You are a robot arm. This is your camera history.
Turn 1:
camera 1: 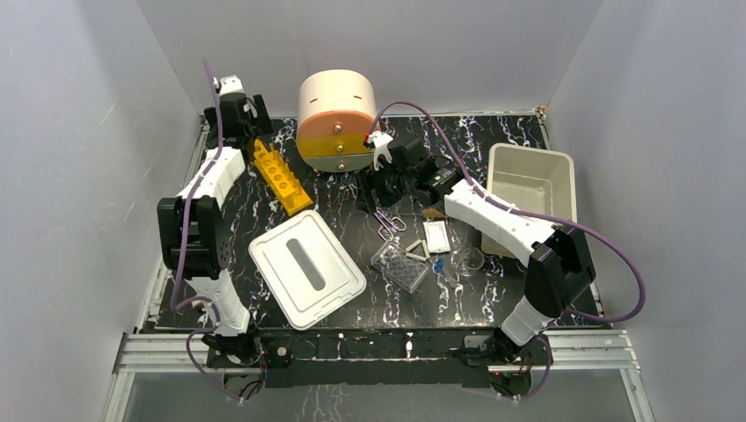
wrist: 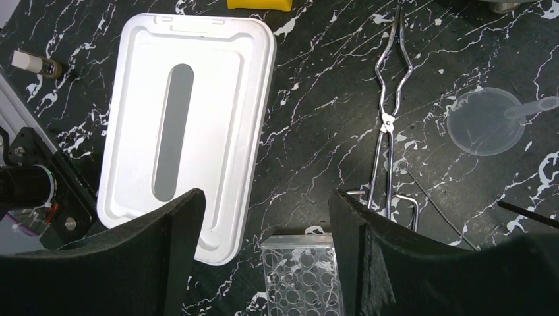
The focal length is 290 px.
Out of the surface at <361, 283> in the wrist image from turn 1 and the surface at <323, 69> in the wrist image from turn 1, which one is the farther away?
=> The surface at <323, 69> in the wrist image from turn 1.
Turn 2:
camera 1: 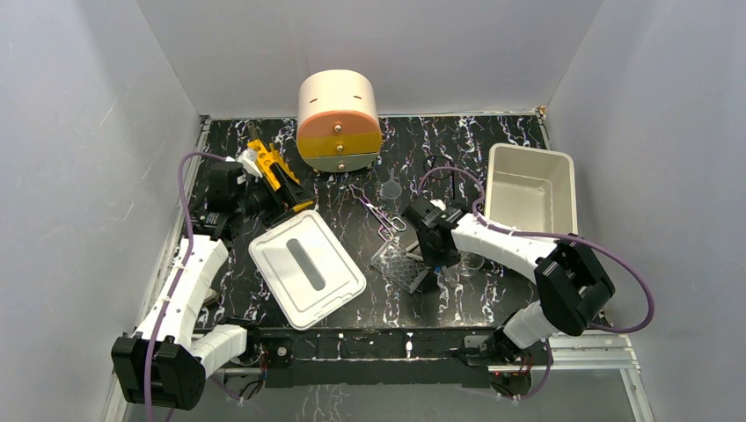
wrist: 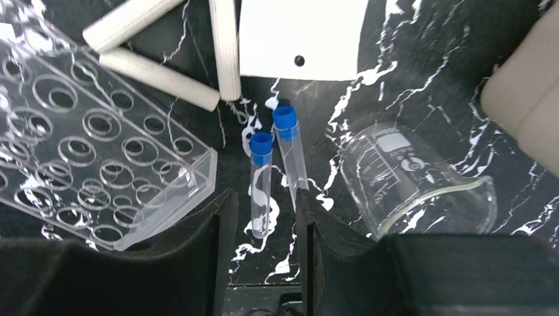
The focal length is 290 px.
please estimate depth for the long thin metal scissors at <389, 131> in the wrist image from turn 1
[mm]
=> 283 mm.
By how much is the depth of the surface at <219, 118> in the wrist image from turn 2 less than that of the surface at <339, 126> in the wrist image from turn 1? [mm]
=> 146 mm.
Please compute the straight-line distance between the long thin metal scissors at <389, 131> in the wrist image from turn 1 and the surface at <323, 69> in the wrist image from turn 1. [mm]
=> 98 mm.
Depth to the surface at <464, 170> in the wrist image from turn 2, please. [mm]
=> 213 mm.
